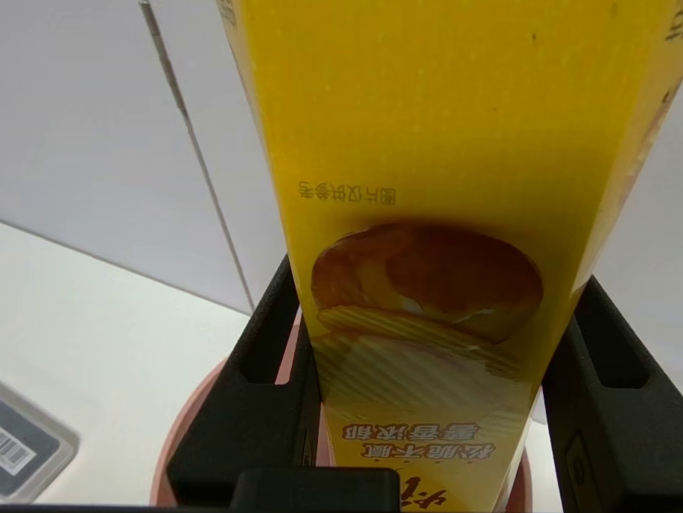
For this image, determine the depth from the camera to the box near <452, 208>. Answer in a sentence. I'd estimate 2.7 inches.
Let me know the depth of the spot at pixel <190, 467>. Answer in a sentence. The depth is 2.9 inches.
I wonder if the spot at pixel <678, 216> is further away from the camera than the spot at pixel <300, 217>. Yes.
